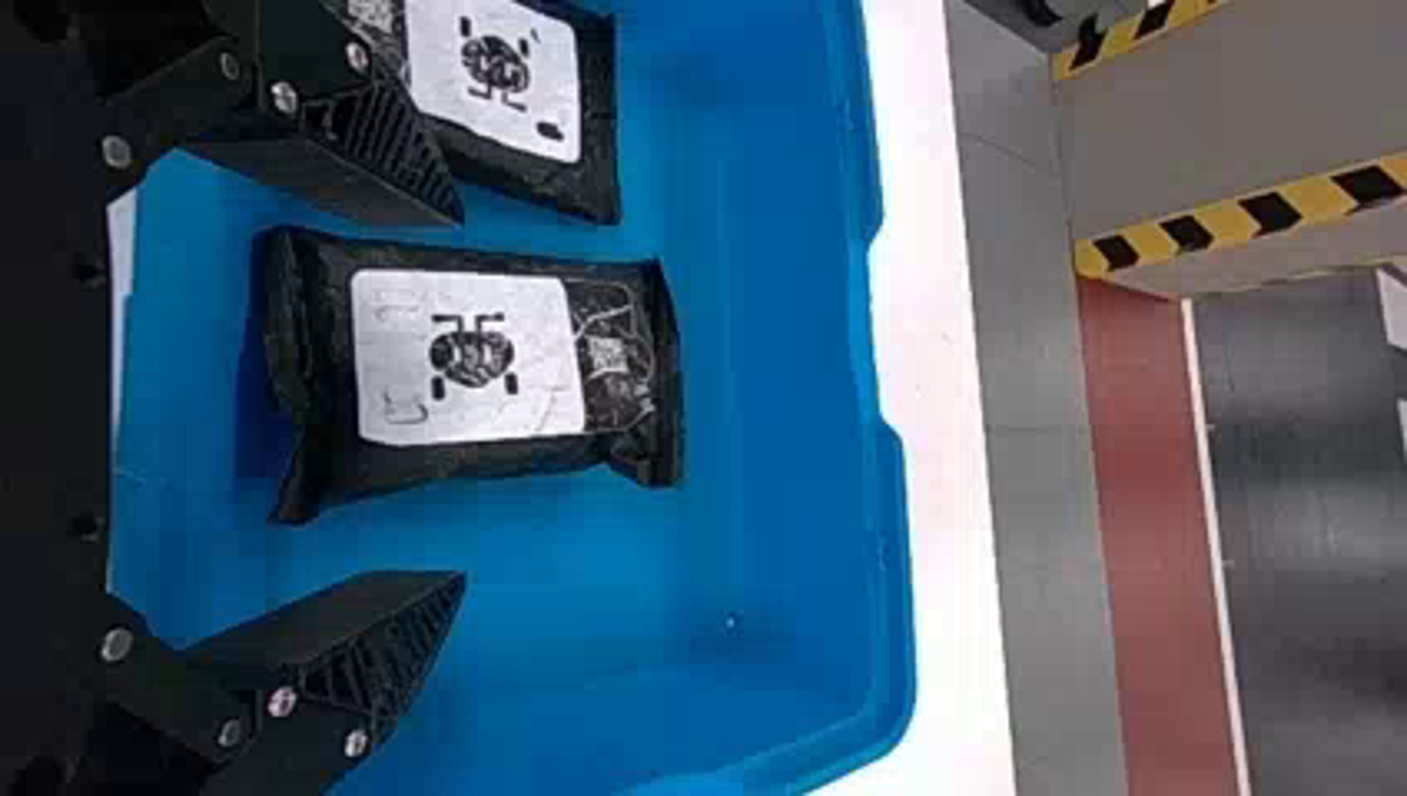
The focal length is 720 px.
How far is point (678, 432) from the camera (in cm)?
26.1
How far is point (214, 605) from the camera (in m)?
0.203
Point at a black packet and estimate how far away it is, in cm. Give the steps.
Location: (472, 363)
Opposite edges: (273, 377), (677, 357)
Size in pixels = sqrt((677 - 273)**2 + (377 - 357)**2) = 404 px
Real size ~ 12.6 cm
Depth = focal length * real size / size in pixels = 720 * 12.6 / 404 = 22.5 cm
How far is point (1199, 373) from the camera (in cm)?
274.2
